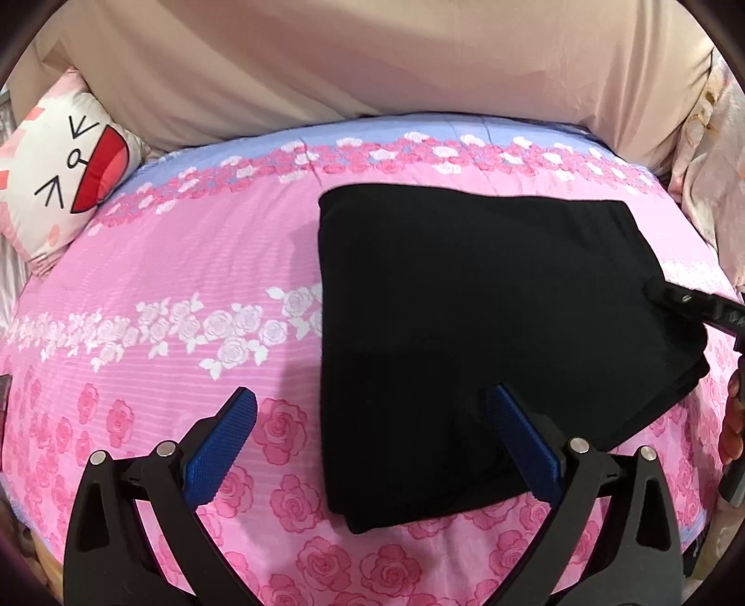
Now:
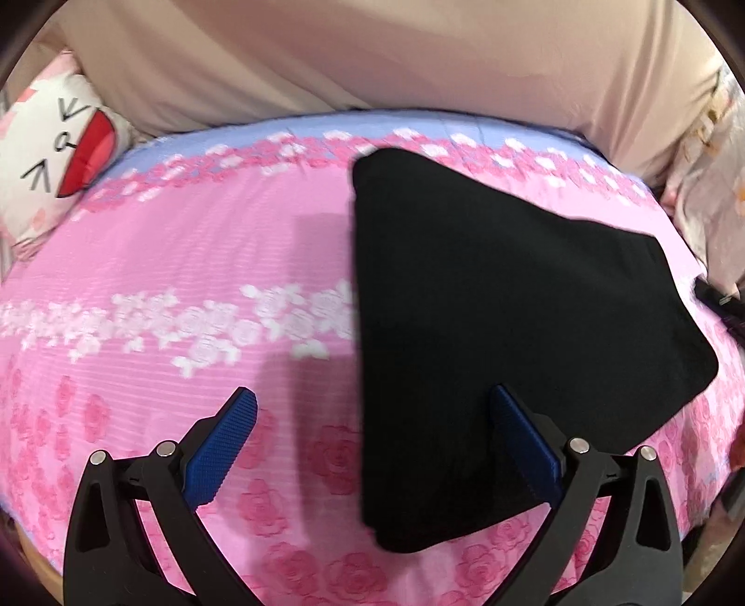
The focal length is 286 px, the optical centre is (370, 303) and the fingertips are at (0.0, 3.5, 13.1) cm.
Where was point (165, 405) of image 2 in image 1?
[194, 406]
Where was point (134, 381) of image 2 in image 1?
[161, 384]
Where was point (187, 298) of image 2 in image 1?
[213, 302]
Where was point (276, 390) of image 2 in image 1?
[305, 386]
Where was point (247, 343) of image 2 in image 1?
[275, 342]
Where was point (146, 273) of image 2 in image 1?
[169, 281]
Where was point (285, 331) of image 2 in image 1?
[313, 328]
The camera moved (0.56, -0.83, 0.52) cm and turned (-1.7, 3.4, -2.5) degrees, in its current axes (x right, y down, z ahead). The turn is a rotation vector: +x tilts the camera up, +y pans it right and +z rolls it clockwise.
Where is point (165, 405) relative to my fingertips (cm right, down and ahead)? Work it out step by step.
Same point in image 1: (194, 406)
Lens distortion: too large to triangulate
Depth ≈ 13.9 cm
Right of the camera ≈ -13.0 cm
Down from the camera ≈ 6.5 cm
From the fingertips = (right, down, depth) − fingertips = (-13.0, 6.5, 13.9) − (0.0, 3.5, 13.1) = (-13.0, 3.0, 0.8) cm
Between the fingers? no
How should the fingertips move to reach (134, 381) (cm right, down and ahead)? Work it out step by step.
Same point in image 1: (161, 384)
Lens distortion: too large to triangulate
Depth ≈ 14.4 cm
Right of the camera ≈ -16.5 cm
Down from the camera ≈ 5.4 cm
From the fingertips = (right, down, depth) − fingertips = (-16.5, 5.4, 14.4) − (0.0, 3.5, 13.1) = (-16.5, 1.9, 1.3) cm
Between the fingers? no
